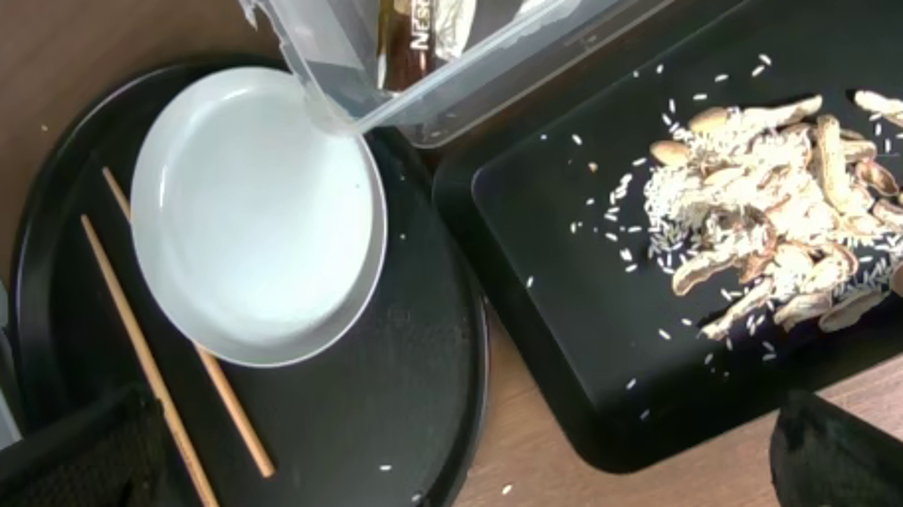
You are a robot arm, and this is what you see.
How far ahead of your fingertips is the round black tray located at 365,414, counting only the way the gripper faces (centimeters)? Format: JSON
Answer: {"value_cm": 23.3}
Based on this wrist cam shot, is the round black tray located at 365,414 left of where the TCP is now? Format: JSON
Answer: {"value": true}
